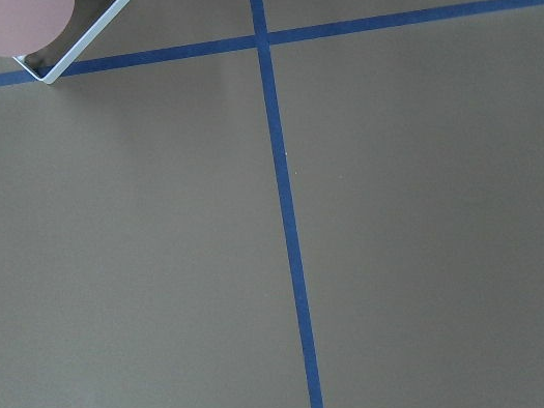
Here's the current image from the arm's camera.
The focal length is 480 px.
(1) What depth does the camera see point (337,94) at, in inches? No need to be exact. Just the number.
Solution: 15
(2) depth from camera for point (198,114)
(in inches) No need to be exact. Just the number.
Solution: 15
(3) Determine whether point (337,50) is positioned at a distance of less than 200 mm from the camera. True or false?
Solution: false
